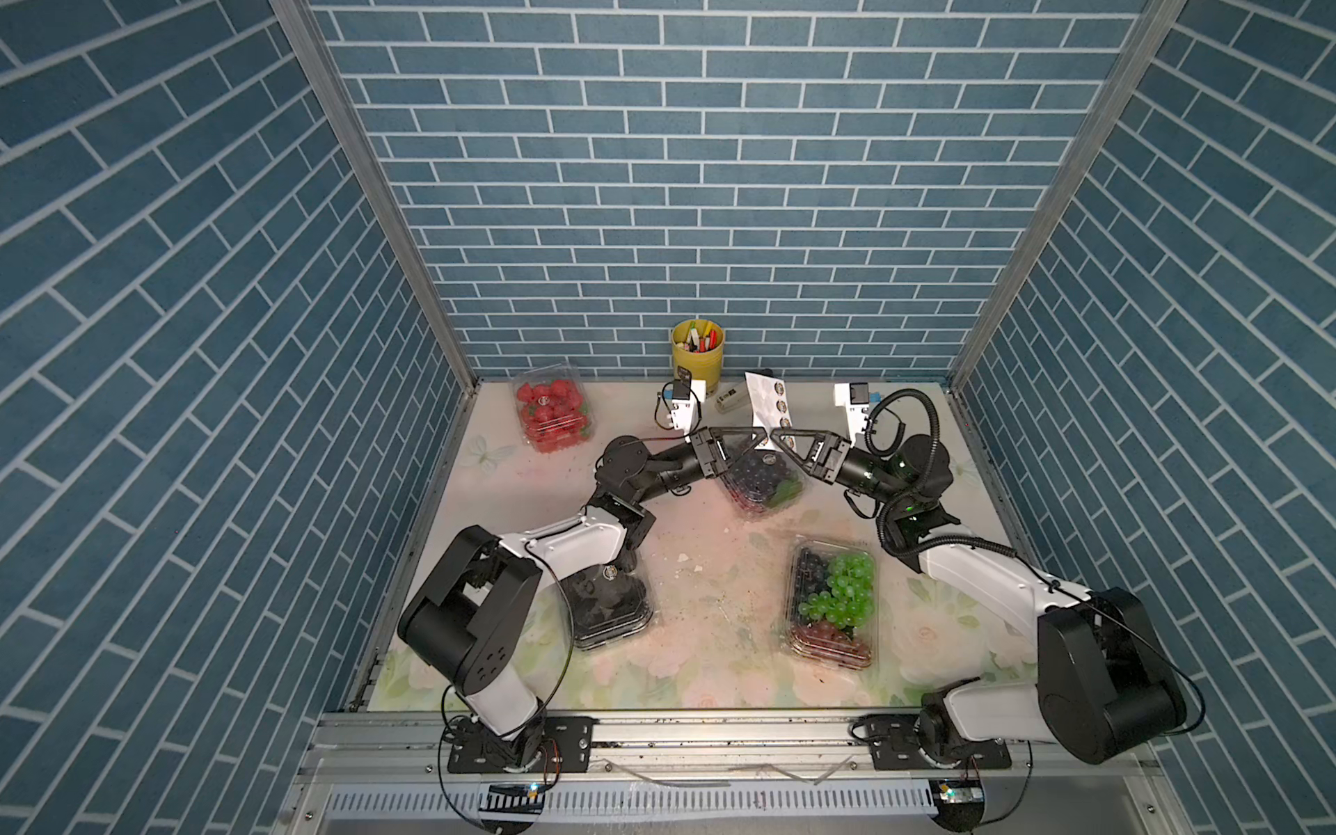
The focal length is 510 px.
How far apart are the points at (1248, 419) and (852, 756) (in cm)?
66.9
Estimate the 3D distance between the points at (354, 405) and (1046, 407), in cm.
123.9
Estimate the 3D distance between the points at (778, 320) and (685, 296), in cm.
21.5
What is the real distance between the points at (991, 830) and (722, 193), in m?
1.049
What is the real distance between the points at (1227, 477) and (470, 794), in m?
1.079
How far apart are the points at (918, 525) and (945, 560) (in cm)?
6.3
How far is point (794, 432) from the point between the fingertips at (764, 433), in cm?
4.1
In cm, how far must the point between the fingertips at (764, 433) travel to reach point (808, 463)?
7.3
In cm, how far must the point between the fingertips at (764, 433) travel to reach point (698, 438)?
10.1
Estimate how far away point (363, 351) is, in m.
0.878
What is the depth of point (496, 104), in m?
0.812
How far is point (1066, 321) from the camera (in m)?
0.913
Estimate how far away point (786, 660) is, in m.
0.826
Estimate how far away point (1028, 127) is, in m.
0.844
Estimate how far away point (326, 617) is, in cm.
78.7
